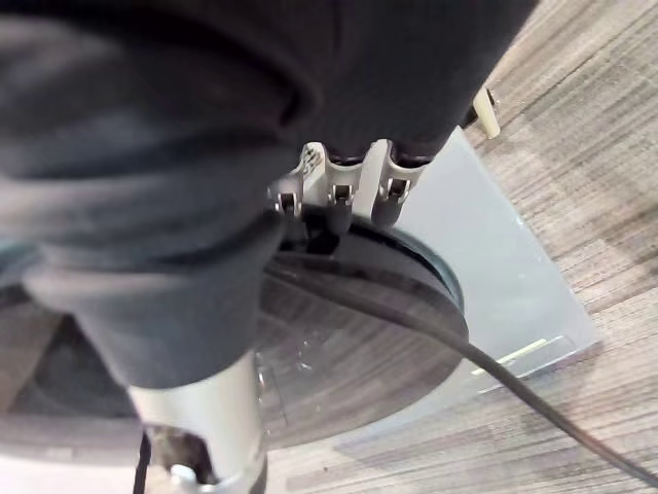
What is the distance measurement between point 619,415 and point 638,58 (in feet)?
1.750

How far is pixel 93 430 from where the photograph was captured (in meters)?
0.202

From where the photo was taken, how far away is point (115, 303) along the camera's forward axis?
0.050 m

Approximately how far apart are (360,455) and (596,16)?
0.940 m

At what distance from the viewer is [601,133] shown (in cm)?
48.0

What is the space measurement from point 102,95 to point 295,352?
0.181 meters

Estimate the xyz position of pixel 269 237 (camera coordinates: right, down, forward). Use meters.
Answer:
(-0.010, -0.005, 0.063)

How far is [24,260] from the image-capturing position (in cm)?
10.7

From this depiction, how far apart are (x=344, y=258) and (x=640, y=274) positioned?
479 millimetres

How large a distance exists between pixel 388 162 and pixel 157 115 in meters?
0.088

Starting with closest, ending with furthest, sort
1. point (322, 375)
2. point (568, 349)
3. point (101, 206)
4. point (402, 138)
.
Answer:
point (101, 206) → point (402, 138) → point (322, 375) → point (568, 349)

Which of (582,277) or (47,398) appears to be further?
(582,277)

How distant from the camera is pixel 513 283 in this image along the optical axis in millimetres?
264

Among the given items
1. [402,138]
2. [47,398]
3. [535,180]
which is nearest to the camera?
[402,138]

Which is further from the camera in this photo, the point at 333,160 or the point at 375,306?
the point at 375,306

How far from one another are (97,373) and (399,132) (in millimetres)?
178

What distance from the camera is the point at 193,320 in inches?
2.28

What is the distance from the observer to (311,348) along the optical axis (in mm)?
198

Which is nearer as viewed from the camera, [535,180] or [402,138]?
[402,138]

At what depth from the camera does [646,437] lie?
14.22 inches

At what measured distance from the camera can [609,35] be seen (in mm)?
499

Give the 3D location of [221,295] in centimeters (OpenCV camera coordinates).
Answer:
(-1.9, 0.7, 5.8)

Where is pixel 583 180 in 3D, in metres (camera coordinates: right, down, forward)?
(0.413, -0.124, 0.482)
